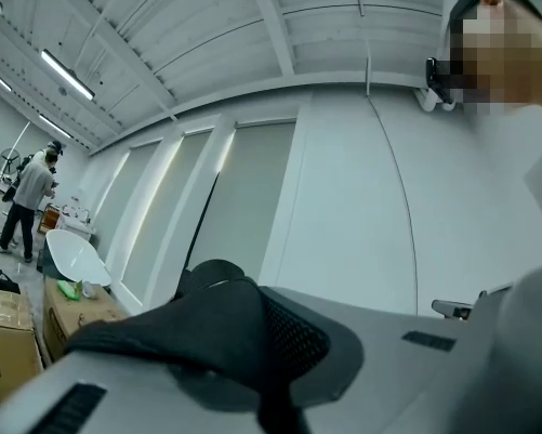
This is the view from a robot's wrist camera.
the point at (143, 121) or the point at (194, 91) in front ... point at (194, 91)
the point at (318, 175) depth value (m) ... 0.98
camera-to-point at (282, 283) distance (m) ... 0.84
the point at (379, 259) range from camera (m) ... 0.73
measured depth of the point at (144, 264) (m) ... 1.39
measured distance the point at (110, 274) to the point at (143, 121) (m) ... 2.33
